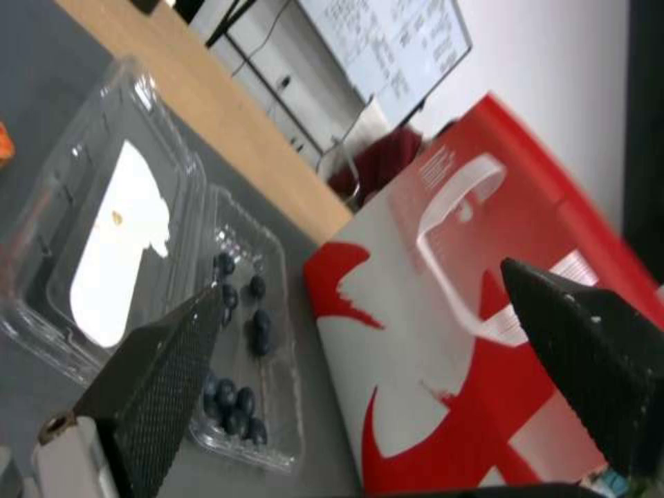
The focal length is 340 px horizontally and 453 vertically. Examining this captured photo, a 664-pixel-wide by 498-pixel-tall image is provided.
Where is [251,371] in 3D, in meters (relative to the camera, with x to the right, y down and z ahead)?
(-0.070, 0.077, 0.290)

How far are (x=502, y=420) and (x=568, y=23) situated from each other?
3.105 meters

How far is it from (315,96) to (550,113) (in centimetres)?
201.6

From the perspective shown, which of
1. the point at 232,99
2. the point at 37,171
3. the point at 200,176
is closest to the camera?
the point at 37,171

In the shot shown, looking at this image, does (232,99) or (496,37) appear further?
(496,37)

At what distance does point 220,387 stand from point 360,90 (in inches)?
102.72

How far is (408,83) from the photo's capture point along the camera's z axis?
2.687 meters

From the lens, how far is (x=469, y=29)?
2.489 m

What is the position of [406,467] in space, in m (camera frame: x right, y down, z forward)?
(0.071, 0.155, 0.322)

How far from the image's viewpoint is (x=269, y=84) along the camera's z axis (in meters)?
2.627

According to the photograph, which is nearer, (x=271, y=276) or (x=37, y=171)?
(x=37, y=171)

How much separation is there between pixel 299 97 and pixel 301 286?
253.4 cm

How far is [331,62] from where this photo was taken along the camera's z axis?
8.673 feet

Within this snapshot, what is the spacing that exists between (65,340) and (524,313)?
219mm

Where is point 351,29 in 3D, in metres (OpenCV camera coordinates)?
(0.127, -1.174, 2.347)

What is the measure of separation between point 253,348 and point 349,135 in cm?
174.1

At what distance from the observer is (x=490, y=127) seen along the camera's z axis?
1.176ft

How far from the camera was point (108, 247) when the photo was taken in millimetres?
225

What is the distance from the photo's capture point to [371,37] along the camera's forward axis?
241.3 centimetres

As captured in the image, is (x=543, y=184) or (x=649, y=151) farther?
(x=649, y=151)

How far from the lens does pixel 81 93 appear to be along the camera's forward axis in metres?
0.277

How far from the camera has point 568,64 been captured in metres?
2.675

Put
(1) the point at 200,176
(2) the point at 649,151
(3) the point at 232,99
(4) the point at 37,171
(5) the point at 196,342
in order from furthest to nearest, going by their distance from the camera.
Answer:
(2) the point at 649,151
(3) the point at 232,99
(1) the point at 200,176
(4) the point at 37,171
(5) the point at 196,342
